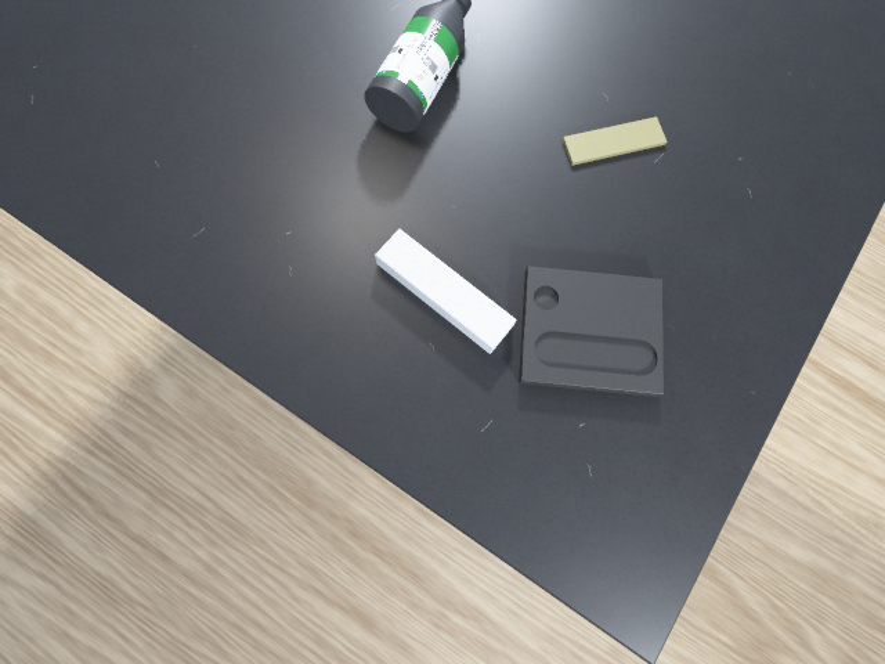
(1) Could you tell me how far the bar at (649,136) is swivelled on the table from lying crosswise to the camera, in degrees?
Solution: 15 degrees
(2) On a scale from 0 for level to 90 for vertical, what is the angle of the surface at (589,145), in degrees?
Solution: 0 degrees
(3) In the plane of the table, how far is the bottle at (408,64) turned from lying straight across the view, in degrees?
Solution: 64 degrees
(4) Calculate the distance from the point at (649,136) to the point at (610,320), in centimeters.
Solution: 22 centimetres
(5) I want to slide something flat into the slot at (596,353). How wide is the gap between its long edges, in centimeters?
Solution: 3 centimetres
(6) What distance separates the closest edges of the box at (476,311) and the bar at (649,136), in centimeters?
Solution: 18 centimetres
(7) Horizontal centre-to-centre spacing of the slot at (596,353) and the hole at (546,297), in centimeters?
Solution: 7 centimetres
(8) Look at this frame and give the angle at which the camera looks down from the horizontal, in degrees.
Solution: 75 degrees
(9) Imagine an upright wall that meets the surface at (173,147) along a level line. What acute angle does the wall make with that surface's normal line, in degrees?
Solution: 0 degrees
